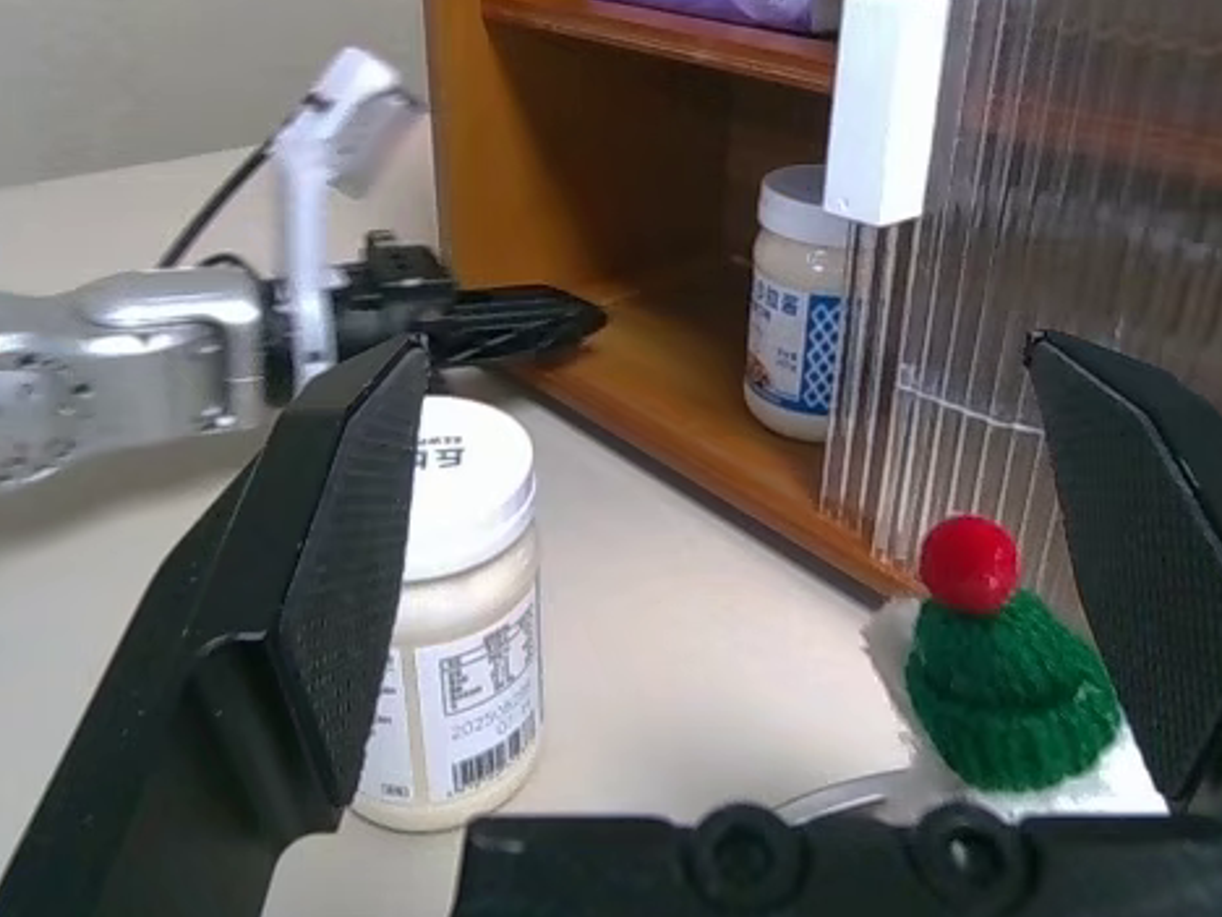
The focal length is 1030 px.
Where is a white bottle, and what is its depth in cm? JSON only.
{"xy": [460, 709], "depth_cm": 23.4}
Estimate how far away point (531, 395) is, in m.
0.44
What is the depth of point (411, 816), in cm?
24.4
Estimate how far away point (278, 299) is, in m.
0.35
